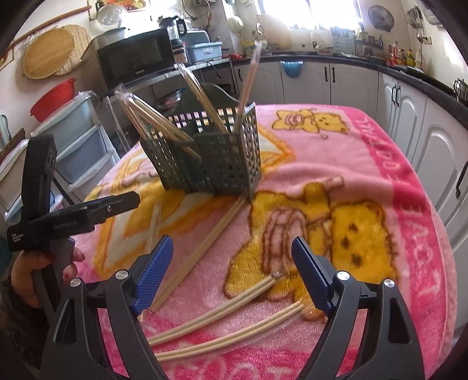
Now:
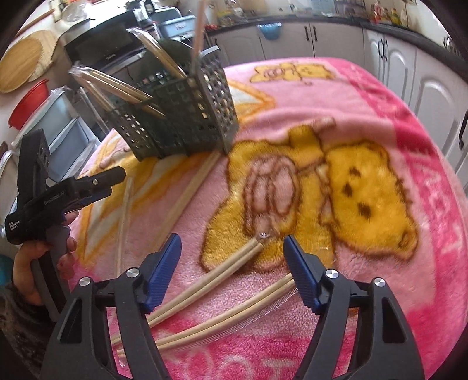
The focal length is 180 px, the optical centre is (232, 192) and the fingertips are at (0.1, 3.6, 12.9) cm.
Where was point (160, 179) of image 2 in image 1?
[187, 213]
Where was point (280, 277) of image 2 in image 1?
[287, 306]
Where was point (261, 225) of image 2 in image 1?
[275, 265]
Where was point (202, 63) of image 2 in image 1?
[243, 121]
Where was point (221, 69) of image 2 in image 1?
[255, 124]
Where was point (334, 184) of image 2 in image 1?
[335, 237]
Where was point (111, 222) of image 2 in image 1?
[136, 243]
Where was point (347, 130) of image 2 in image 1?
[352, 190]
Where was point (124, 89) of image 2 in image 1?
[164, 124]
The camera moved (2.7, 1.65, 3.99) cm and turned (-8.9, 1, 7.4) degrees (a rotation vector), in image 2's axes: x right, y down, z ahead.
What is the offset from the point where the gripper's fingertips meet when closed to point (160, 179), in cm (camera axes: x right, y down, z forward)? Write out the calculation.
Match in image 1: (187, 213)
Lens distortion: too large to triangulate
Estimated depth: about 22.8 cm
Right of the camera: about -9.7 cm
Down from the camera: about -1.7 cm
From the fingertips = (right, down, depth) - fingertips = (-9.7, -1.7, 22.8) - (0.1, 3.6, 12.9) = (-9.8, -5.3, 9.9) cm
Would the fingertips close on that exact spot? no
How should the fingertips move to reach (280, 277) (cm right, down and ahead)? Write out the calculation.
Match in image 1: (287, 306)
Lens distortion: too large to triangulate
Estimated depth: about 12.0 cm
Right of the camera: about 3.6 cm
Down from the camera: about 6.4 cm
From the fingertips = (right, down, depth) - fingertips = (3.6, 6.4, 12.0) - (0.1, 3.6, 12.9) = (3.5, 2.8, -0.9) cm
Would the fingertips close on that exact spot? no
